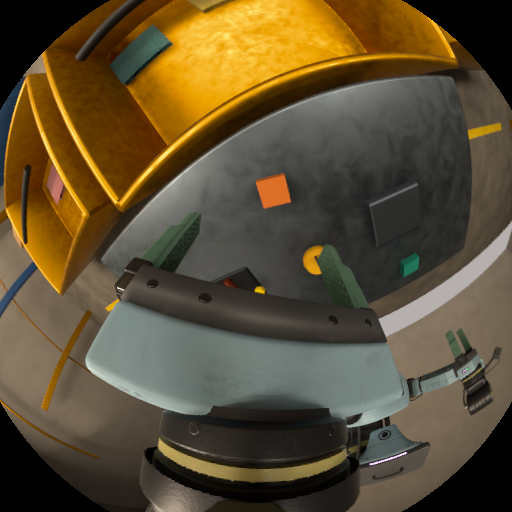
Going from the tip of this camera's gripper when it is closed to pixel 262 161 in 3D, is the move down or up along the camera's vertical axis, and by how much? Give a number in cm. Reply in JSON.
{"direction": "up", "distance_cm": 15.0}

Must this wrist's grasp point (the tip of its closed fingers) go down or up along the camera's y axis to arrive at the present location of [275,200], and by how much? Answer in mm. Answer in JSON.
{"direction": "up", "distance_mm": 82}

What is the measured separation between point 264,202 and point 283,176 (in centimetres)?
5.8

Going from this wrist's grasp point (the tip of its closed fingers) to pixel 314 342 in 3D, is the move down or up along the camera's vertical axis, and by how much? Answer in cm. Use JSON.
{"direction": "down", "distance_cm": 4.6}

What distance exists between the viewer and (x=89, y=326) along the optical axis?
269.4 centimetres

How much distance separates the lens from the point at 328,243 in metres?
0.372

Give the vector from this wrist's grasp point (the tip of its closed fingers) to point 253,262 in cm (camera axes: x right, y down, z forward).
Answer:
(-1.2, 3.1, 26.0)

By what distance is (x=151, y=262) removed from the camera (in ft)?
0.256

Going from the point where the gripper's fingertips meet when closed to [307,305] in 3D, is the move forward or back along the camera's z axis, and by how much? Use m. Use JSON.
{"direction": "back", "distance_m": 0.084}

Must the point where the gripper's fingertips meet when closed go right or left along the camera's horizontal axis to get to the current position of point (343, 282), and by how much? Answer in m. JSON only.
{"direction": "right", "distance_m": 0.054}

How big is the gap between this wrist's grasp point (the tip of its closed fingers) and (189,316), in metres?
0.110

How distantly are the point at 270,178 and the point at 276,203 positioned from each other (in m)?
0.047

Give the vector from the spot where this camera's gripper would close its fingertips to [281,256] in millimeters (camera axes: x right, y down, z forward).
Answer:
(52, 17, 246)

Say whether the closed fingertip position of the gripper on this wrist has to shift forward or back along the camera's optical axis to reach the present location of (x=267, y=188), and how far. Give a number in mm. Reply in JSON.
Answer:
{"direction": "forward", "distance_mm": 137}

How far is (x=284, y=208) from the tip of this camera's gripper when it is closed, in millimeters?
201

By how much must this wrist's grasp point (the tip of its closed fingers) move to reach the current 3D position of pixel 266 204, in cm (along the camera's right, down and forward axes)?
(1.3, -7.6, 15.5)

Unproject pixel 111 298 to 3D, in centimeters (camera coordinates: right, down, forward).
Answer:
(-227.7, 67.0, 209.3)

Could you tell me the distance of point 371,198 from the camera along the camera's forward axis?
0.300m

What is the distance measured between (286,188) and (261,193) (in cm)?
4.4

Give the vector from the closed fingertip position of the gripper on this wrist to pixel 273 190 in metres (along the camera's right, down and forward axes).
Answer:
(0.024, -0.097, 0.139)
